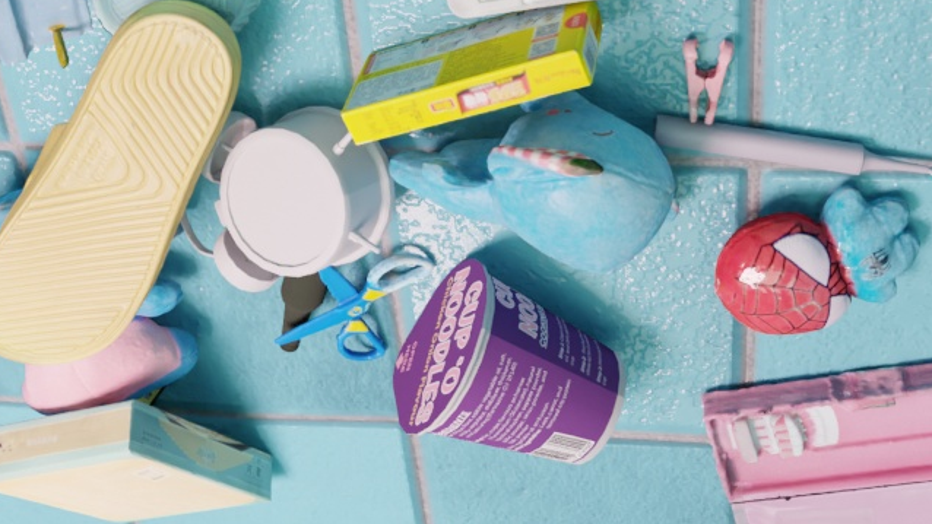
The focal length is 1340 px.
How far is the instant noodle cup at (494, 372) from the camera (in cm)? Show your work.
Edge pixels: (410, 331), (604, 444)
True size parallel to the image plane ≈ 15.3 cm
Size in the image = sqrt((604 - 410)^2 + (444 - 331)^2) = 225 px
Depth = focal length * true size / size in the image = 1340 * 15.3 / 225 = 91.1 cm
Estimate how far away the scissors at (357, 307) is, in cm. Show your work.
Edge pixels: (278, 345), (433, 257)
True size parallel to the image plane ≈ 12.5 cm
Size in the image = sqrt((433 - 278)^2 + (345 - 257)^2) = 178 px
Depth = focal length * true size / size in the image = 1340 * 12.5 / 178 = 94.1 cm
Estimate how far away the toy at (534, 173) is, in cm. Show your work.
Edge pixels: (399, 152), (631, 258)
True size parallel to the image plane ≈ 15.7 cm
Size in the image = sqrt((631 - 399)^2 + (258 - 152)^2) = 255 px
Depth = focal length * true size / size in the image = 1340 * 15.7 / 255 = 82.5 cm
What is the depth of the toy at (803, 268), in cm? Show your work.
Edge pixels: (716, 293), (909, 218)
True size parallel to the image plane ≈ 13.1 cm
Size in the image = sqrt((909 - 716)^2 + (293 - 218)^2) = 207 px
Depth = focal length * true size / size in the image = 1340 * 13.1 / 207 = 84.8 cm
